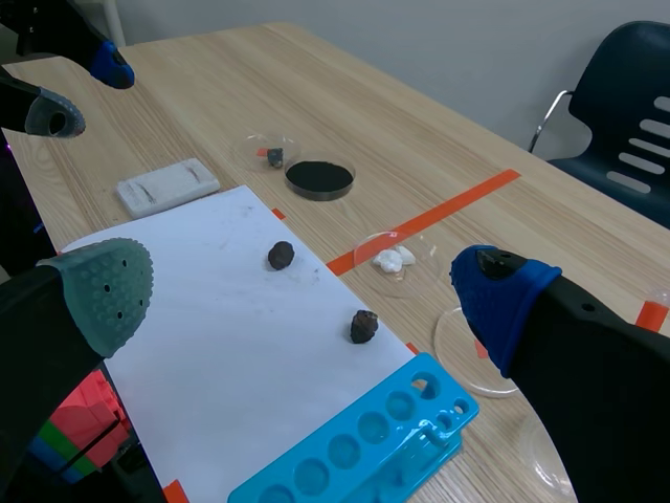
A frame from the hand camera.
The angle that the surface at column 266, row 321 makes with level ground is 0 deg.
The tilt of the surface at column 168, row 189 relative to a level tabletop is 3 deg.
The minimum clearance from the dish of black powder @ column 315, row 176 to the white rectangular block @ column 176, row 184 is 8.3 cm.
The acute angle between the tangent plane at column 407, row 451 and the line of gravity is 19 deg.
